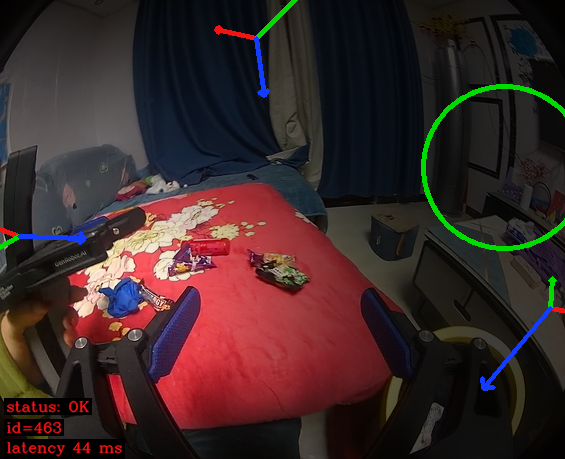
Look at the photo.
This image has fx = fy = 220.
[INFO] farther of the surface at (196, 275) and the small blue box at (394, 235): The small blue box at (394, 235)
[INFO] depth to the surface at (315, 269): 34 centimeters
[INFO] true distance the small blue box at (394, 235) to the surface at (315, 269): 104 centimeters
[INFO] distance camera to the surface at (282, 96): 146 centimeters
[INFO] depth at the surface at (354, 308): 26 centimeters
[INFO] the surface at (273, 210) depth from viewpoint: 55 centimeters
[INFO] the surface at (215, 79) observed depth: 140 centimeters
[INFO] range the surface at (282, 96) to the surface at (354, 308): 166 centimeters
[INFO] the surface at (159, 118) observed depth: 138 centimeters
